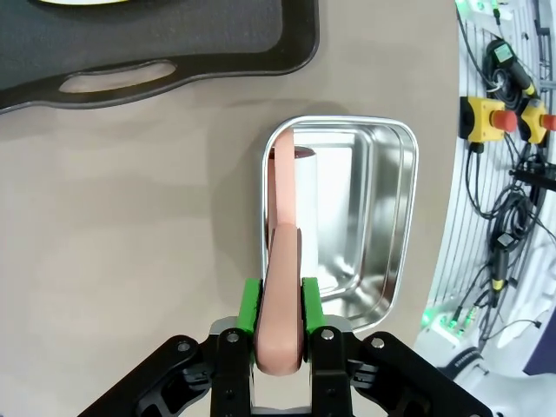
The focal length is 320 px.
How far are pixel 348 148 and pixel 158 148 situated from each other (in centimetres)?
15.9

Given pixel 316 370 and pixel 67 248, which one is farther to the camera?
pixel 67 248

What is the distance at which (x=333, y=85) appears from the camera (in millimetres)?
249

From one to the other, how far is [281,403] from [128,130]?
35.6 cm

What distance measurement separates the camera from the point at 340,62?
0.245 m

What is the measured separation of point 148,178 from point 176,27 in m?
0.116

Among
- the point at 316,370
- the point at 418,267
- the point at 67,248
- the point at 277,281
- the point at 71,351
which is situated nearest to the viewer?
the point at 316,370

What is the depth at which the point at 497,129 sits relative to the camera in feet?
1.435

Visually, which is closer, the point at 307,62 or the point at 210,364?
the point at 210,364

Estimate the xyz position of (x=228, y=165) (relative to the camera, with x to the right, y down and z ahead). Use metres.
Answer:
(-0.038, -0.038, 0.243)

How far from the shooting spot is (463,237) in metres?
0.588

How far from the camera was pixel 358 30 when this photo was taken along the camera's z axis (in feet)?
0.788

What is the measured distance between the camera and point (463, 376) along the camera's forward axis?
486 mm

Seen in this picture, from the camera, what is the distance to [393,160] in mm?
250

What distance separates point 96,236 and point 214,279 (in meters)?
0.107

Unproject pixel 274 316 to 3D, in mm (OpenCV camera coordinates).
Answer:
(-1, 41, 120)

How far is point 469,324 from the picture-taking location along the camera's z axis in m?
0.588

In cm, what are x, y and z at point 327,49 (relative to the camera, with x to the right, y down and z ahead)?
(4.3, -13.8, 23.8)

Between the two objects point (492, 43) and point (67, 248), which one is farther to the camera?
point (492, 43)

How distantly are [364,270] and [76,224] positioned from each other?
0.875 feet

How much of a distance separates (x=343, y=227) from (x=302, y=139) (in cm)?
9.5

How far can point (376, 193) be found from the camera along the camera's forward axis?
0.277m

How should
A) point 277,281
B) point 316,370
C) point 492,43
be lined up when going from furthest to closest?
point 492,43, point 277,281, point 316,370
